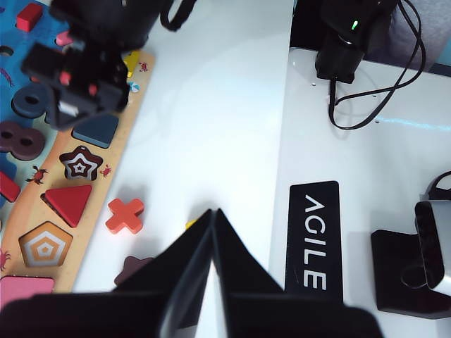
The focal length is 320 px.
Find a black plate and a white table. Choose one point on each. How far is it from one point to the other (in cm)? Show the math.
Black plate: pixel (313, 235), depth ≈ 48.5 cm
White table: pixel (212, 106), depth ≈ 50.1 cm
Offset in the image plane ≈ 25.2 cm
Depth offset = 50.1 − 48.5 = 1.6 cm
Distance = √(offset in the image plane² + depth offset²) = √(25.2² + 1.6²) = 25.3 cm
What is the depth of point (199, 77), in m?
0.53
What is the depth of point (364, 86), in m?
0.68
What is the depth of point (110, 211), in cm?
38.4
